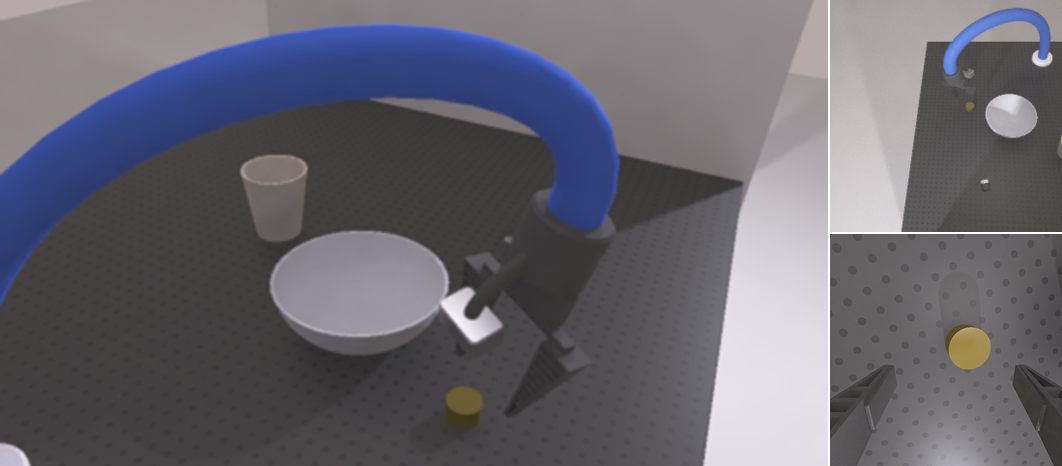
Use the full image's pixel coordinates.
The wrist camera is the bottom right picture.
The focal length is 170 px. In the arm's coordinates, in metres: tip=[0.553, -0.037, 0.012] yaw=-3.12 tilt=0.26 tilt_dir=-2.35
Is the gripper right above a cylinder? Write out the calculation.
Cylinder: pixel (967, 346)
Where the gripper would land: (942, 349)
Offset right in the picture ≈ 0.019 m
Offset up in the picture ≈ 0.007 m
Picture right, in the arm's axes = (cos(yaw), sin(yaw)) = (cos(-3.12), sin(-3.12)) = (-1.000, -0.022)
Picture up, in the arm's axes = (-sin(yaw), cos(yaw)) = (0.022, -1.000)
Move = offset right · picture right + offset up · picture up = 0.019 · (-1.000, -0.022) + 0.007 · (0.022, -1.000) = (-0.019, -0.007) m
New position = tip + move = (0.553, -0.037) + (-0.019, -0.007) = (0.534, -0.044) m
Length of the move = √((-0.019)² + (-0.007)²) = 0.02025 m
Lined up (within 0.02 m)? 0.02025 ≥ 0.02, so no
